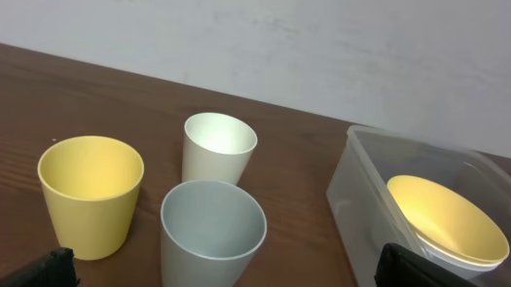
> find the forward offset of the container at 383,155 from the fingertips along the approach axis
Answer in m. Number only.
0.267
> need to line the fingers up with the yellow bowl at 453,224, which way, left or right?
right
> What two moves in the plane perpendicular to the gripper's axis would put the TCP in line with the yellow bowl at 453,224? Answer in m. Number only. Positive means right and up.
0.262, -0.157
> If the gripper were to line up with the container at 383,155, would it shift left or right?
right
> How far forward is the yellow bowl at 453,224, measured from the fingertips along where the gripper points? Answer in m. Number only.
0.210
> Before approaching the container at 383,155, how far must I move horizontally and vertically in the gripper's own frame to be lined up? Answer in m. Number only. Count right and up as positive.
0.197, -0.099
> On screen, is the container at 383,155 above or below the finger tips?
above
